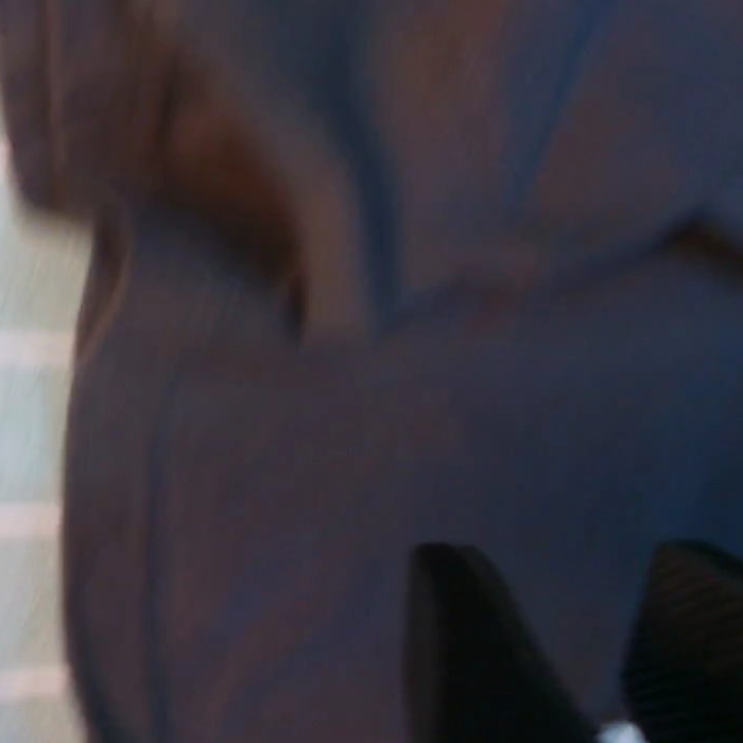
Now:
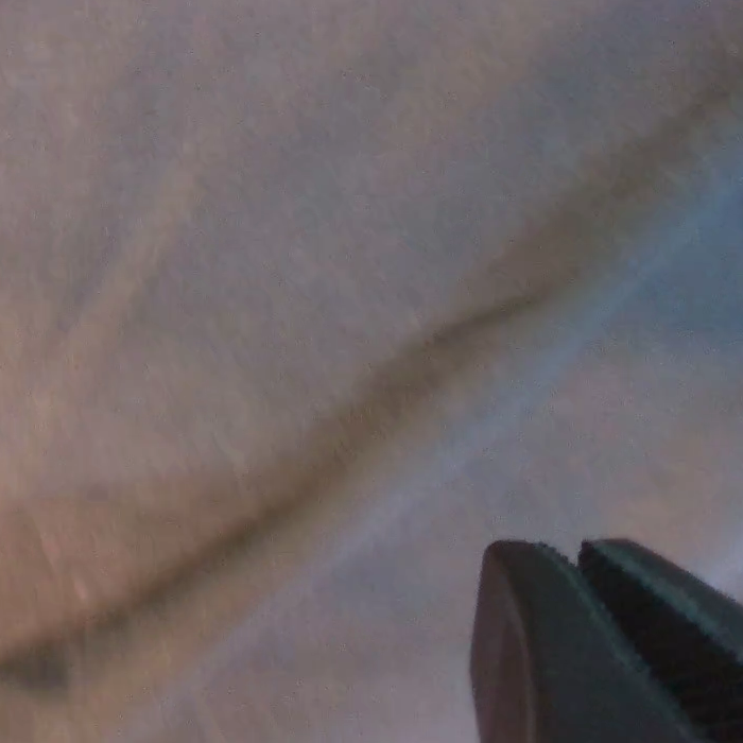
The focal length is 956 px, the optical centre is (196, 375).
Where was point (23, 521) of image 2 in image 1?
out of view
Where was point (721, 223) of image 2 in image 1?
out of view
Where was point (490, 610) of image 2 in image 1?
on the gripper
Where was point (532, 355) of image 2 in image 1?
out of view
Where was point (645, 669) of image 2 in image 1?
on the gripper
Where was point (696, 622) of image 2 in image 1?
on the gripper
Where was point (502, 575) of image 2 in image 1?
on the gripper
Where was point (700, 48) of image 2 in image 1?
out of view
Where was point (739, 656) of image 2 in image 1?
on the gripper
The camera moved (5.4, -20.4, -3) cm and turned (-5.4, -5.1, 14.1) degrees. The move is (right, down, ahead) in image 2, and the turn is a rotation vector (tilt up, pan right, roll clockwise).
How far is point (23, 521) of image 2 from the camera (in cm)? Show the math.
Match in image 1: out of view, so can't triangulate
Depth by eye ≈ 19.3 cm
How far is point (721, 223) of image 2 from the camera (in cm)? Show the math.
Match in image 1: out of view, so can't triangulate
Depth by eye ≈ 21.5 cm
